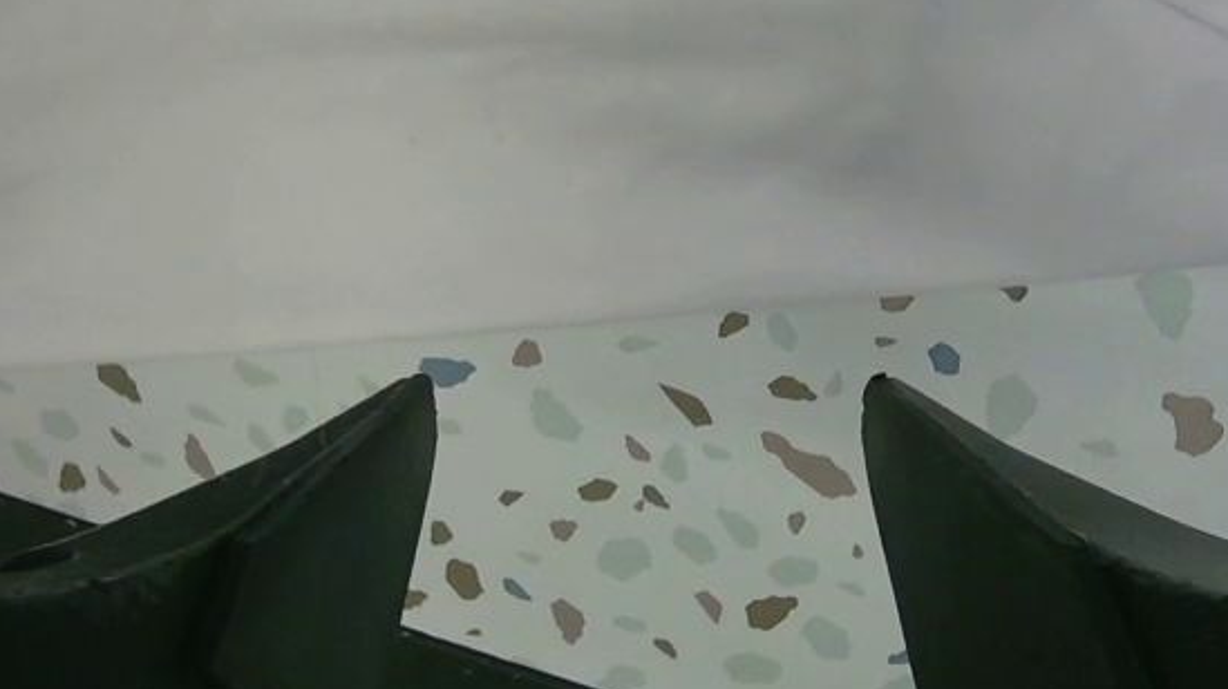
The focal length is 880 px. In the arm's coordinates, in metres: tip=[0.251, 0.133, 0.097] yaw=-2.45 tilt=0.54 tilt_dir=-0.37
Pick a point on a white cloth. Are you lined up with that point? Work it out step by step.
White cloth: pixel (327, 36)
Going straight down, the gripper lands at: (746, 224)
Error right in the image: about -0.116 m
Error up in the image: about 0.043 m
Image right, in the arm's axes = (cos(yaw), sin(yaw)) = (cos(-2.45), sin(-2.45)) = (-0.770, -0.638)
Image up, in the arm's axes = (-sin(yaw), cos(yaw)) = (0.638, -0.770)
Move = error right * image right + error up * image up = -0.116 * (-0.770, -0.638) + 0.043 * (0.638, -0.770) = (0.117, 0.041) m
Target = tip + move = (0.251, 0.133) + (0.117, 0.041) = (0.368, 0.174) m
Length of the move = sqrt(0.117^2 + 0.041^2) = 0.124 m
Lined up (within 0.02 m)? 0.124 >= 0.02, so no
